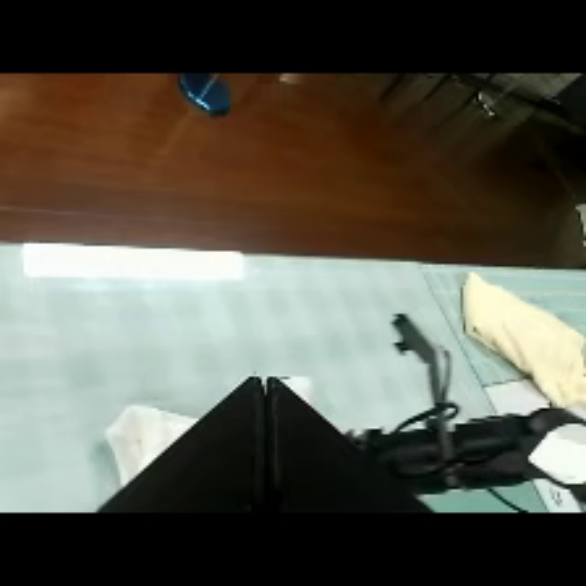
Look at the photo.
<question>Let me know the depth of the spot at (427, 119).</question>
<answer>369.0 cm from the camera.</answer>
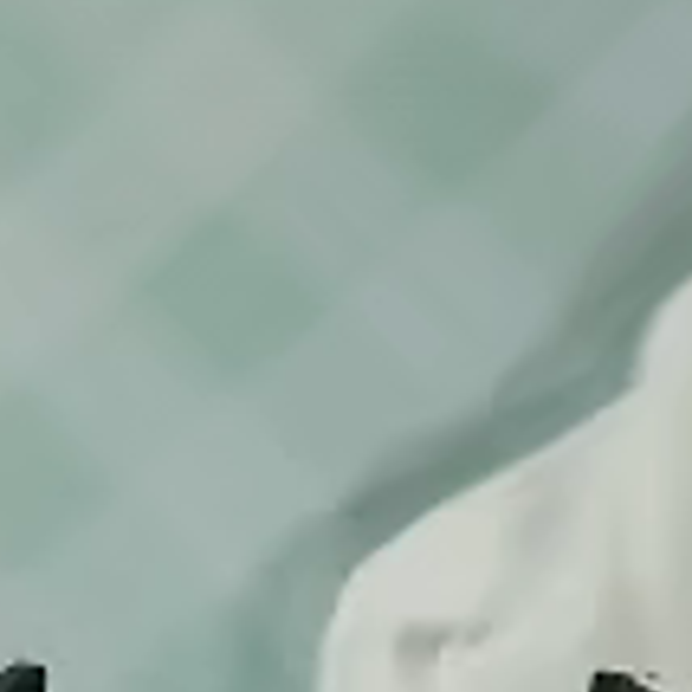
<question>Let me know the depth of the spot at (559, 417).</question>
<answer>35.9 cm from the camera.</answer>
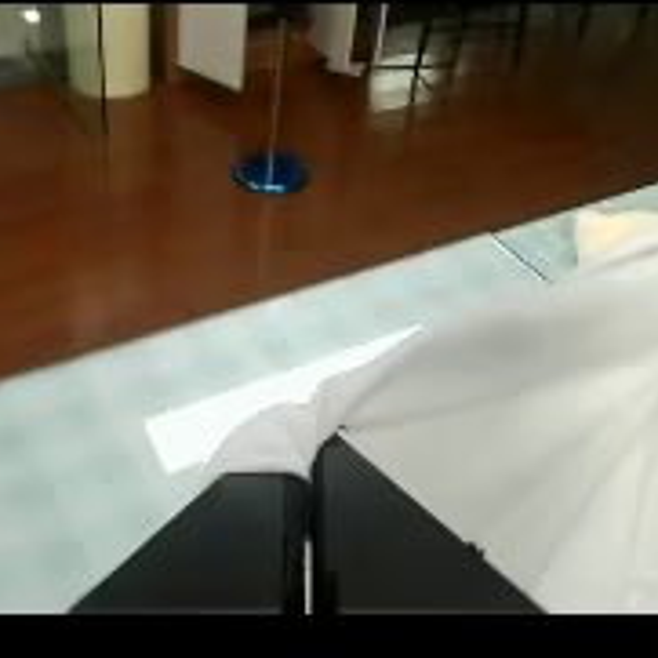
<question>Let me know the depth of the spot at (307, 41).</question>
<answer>338.2 cm from the camera.</answer>
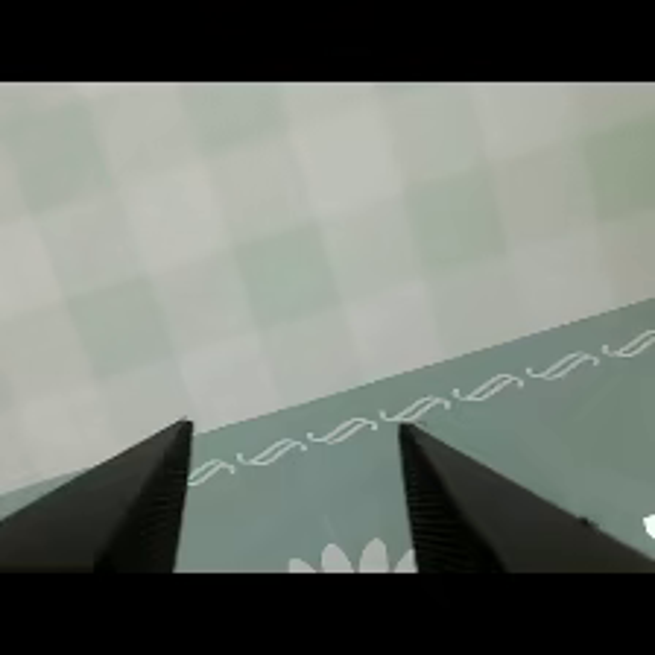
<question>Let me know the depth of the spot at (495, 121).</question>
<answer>29.0 cm from the camera.</answer>
